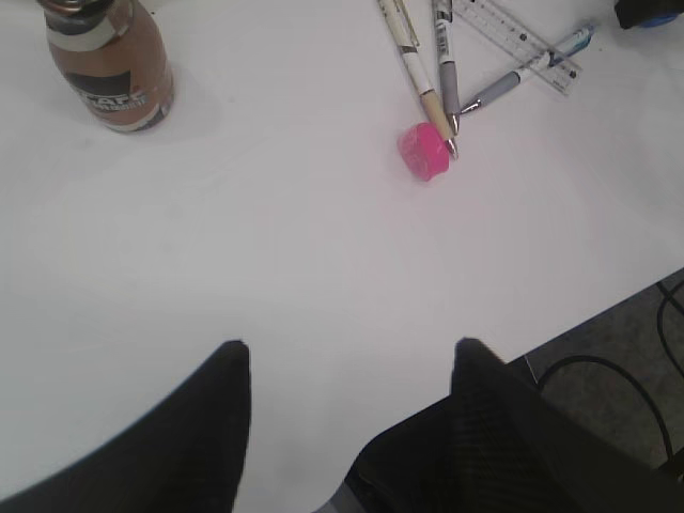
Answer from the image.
- How does the arm need to move the fingertips, in the gripper frame, to reach the brown white-capped coffee bottle at (108, 59)? A rough figure will do.
- That's 12 centimetres left, 6 centimetres up and 17 centimetres forward.
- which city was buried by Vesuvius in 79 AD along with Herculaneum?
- Pompeii
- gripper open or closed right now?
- It's open, with a wide gap between the fingers.
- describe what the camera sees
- A white table with a brown coffee bottle, some pens, a clear ruler and a small pink object, with black gripper fingers in the foreground.
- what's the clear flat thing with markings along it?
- A transparent ruler
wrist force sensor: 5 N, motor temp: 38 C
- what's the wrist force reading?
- 5 N
- Distance from the end of the fingers to the pink sharpener at (425, 152), please. A rough figure will do.
- Close to 26 centimetres.
